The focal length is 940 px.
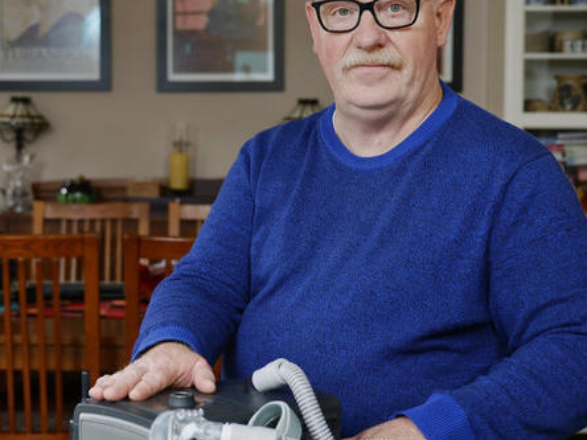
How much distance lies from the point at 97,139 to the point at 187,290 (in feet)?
10.4

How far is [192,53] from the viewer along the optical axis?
430cm

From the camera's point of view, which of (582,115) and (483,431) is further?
(582,115)

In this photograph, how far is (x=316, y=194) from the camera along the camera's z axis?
1.29m

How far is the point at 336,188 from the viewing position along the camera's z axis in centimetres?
128

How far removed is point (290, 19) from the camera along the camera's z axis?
4.30m

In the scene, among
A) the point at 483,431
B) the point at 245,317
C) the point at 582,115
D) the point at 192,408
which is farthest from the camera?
the point at 582,115

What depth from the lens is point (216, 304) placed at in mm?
1307

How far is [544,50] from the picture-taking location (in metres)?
3.99

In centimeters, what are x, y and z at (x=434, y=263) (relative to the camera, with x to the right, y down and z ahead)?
(17, 5, 119)

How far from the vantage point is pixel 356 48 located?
1249 mm

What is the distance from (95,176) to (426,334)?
11.1 ft

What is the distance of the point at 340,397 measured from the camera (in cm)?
120

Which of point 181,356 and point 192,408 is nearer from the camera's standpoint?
point 192,408

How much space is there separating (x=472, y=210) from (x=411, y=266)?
0.34 ft

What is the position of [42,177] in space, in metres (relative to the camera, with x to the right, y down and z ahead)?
(-1.16, -0.20, 4.32)

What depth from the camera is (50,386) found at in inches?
112

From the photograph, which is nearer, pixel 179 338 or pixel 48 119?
pixel 179 338

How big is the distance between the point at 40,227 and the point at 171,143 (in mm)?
1191

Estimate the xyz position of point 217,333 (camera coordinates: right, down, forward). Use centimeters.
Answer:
(-10, 15, 128)

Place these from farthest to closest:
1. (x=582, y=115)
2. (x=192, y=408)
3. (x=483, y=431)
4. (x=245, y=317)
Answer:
(x=582, y=115) > (x=245, y=317) > (x=483, y=431) > (x=192, y=408)

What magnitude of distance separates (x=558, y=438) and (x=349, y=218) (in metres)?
0.37

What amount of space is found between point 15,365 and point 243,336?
130 centimetres
